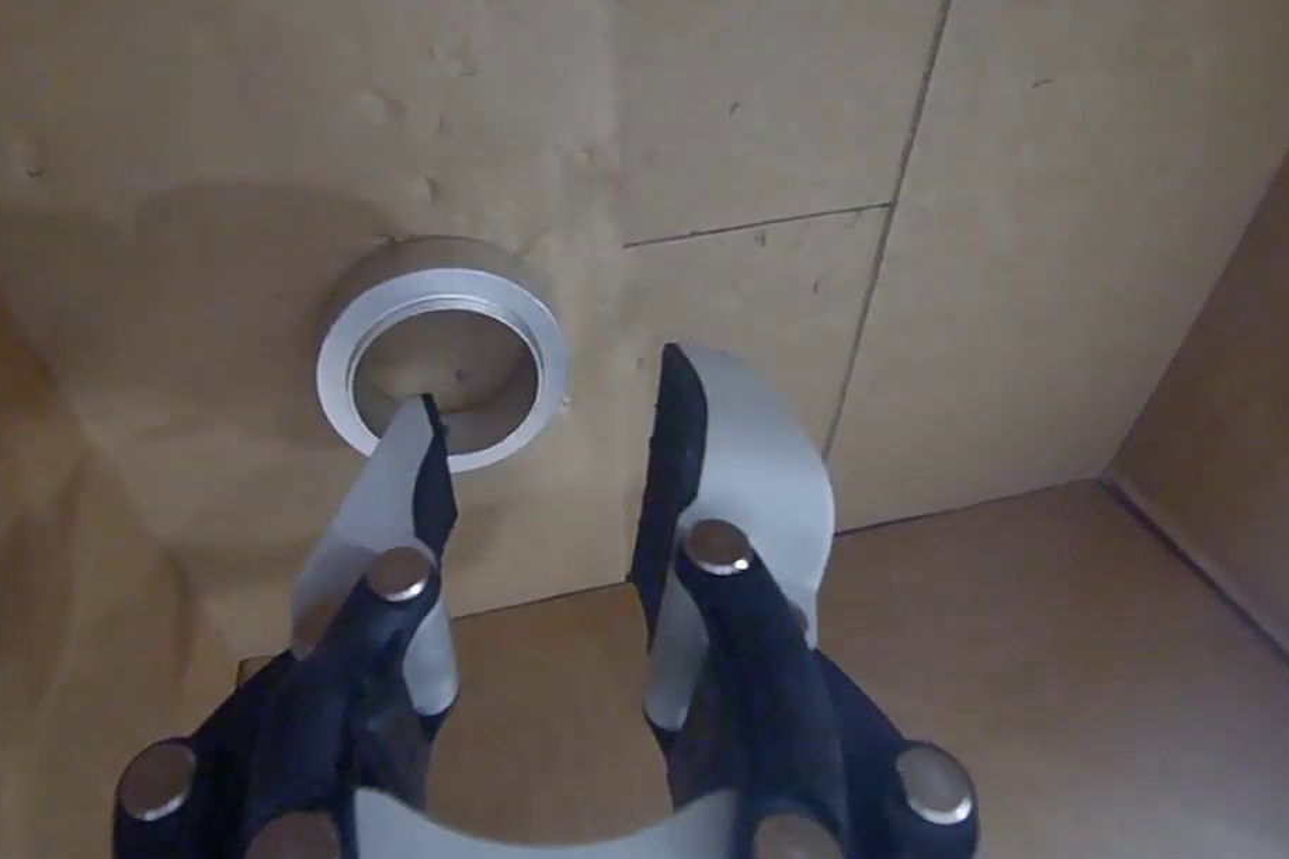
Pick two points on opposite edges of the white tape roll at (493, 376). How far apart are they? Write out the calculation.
True size ≈ 4.8 cm
Edge pixels: (325, 331), (568, 373)
Size in the image = sqrt((568 - 325)^2 + (373 - 331)^2) = 247 px
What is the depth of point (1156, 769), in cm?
15.5
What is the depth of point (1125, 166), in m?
0.15
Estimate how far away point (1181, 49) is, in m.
0.13
